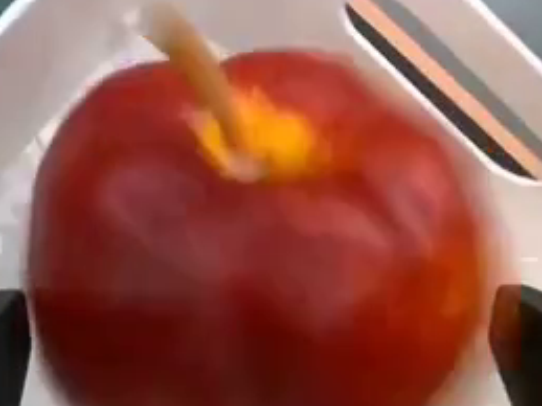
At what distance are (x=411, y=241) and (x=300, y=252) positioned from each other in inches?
0.77

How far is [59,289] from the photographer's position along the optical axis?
11.0cm

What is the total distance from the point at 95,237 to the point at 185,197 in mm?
16

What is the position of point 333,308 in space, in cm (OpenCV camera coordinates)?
(0.9, 1.7, 10.8)

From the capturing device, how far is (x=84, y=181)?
111mm

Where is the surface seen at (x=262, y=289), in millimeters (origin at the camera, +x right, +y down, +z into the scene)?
(-2, 13, 106)

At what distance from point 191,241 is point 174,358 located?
0.02 meters

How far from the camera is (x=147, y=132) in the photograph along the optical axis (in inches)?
4.46

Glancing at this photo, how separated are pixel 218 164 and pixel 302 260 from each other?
0.02m

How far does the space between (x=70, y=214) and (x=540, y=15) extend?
230 millimetres

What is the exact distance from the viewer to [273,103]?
118 mm

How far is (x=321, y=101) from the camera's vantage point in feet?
0.40

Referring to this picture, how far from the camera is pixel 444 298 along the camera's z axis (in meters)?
0.12

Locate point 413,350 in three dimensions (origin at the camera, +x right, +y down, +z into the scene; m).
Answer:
(0.023, 0.024, 0.115)

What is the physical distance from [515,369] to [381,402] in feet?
0.07

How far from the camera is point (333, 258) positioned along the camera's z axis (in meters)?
0.11

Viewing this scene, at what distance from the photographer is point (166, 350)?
0.11m

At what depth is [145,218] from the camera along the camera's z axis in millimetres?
107
